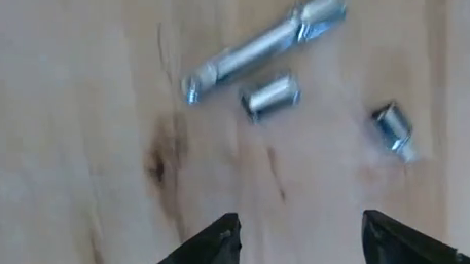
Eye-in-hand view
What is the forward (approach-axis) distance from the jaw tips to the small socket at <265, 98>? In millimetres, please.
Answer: 38
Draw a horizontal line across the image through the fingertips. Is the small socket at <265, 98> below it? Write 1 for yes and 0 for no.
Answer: 0
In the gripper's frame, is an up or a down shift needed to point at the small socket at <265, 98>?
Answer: up
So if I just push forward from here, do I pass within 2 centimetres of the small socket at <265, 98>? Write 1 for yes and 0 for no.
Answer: 0
